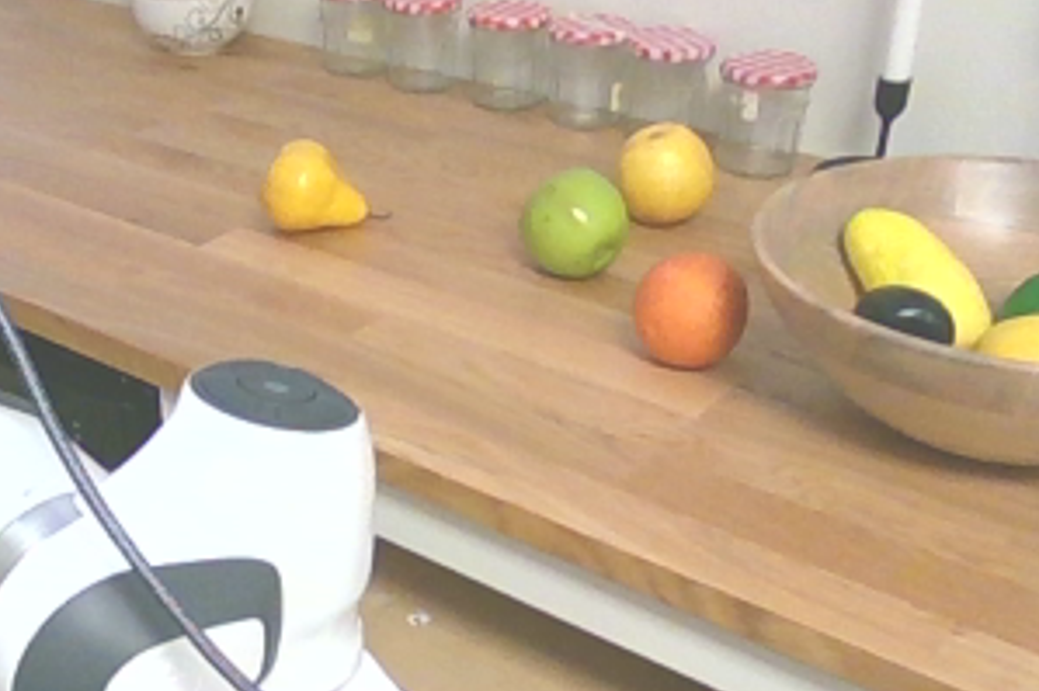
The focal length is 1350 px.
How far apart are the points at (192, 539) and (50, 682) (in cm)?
7.0
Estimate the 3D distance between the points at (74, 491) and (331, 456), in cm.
9.7
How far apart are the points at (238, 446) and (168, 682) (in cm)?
8.9
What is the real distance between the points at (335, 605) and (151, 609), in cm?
10.1
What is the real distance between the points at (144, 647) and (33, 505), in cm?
7.2
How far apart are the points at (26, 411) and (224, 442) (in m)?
0.114
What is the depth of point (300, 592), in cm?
53.2
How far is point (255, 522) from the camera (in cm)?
50.5
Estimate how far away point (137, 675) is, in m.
0.474
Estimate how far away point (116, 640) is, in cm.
46.4
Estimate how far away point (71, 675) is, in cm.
46.4
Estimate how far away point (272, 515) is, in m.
0.508
